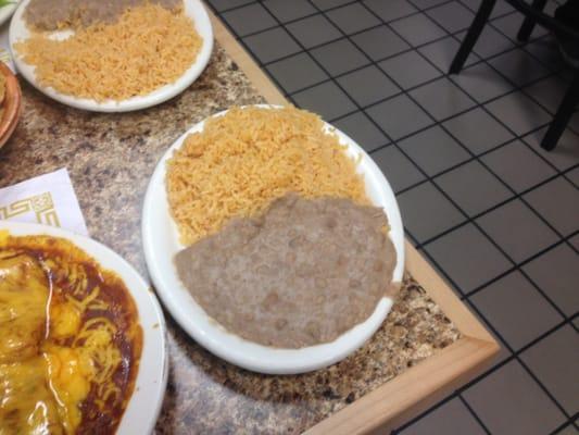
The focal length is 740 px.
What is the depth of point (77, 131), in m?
0.760
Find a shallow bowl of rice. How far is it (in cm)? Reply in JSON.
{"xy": [208, 327], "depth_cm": 58.3}
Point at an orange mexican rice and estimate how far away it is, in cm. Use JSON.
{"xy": [255, 168], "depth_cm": 66.9}
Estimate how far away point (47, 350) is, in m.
0.555
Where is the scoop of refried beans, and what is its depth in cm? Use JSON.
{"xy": [292, 271], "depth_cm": 61.0}
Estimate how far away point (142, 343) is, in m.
0.554
